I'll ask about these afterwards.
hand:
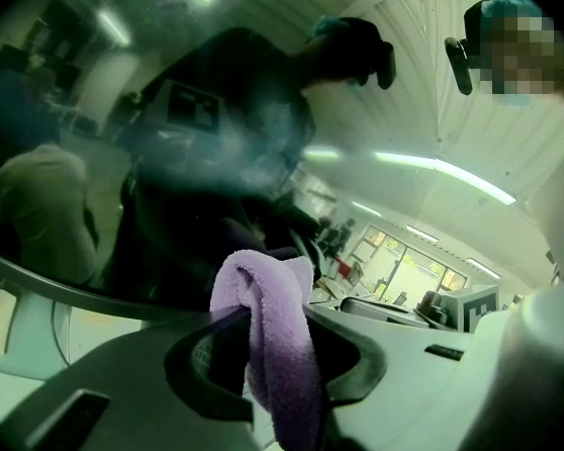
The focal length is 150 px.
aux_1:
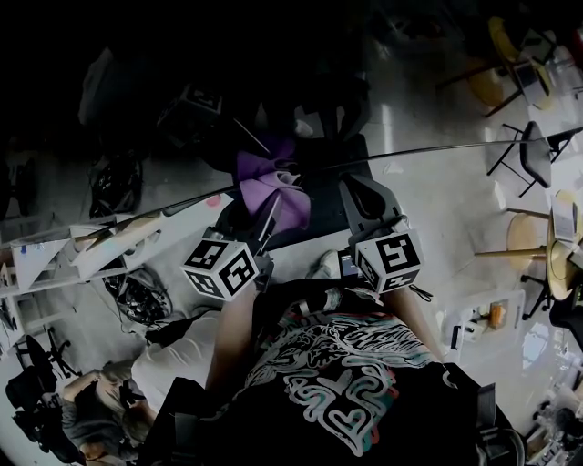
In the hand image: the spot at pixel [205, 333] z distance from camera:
2.1 inches
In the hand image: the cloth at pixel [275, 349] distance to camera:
2.5 inches
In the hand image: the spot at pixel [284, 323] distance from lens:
2.6 inches
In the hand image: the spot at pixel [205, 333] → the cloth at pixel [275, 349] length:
1.4 inches
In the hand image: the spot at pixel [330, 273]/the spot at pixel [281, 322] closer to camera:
the spot at pixel [281, 322]
